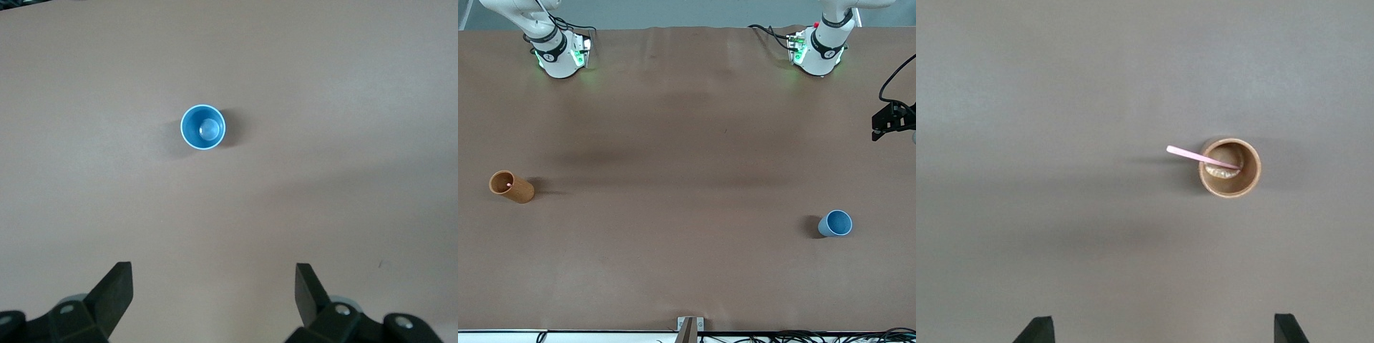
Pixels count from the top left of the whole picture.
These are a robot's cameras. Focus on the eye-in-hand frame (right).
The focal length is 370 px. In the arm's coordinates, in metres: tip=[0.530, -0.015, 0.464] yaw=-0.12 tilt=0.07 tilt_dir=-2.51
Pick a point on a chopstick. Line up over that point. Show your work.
Chopstick: pixel (1203, 157)
Going straight down, the gripper lands at: (1194, 175)
Error right in the picture ~ 0.015 m
Error up in the picture ~ 0.042 m
Picture right, in the arm's axes = (cos(yaw), sin(yaw)) = (cos(-0.12), sin(-0.12)) = (0.993, -0.120)
Picture up, in the arm's axes = (-sin(yaw), cos(yaw)) = (0.120, 0.993)
Move = error right * picture right + error up * picture up = 0.015 * (0.993, -0.120) + 0.042 * (0.120, 0.993) = (0.020, 0.040) m
Goal = tip + move = (0.530, -0.015) + (0.020, 0.040) = (0.550, 0.025) m
Distance to move = sqrt(0.020**2 + 0.040**2) = 0.045 m
Lined up before moving (within 0.02 m)? 0.045 >= 0.02, so no
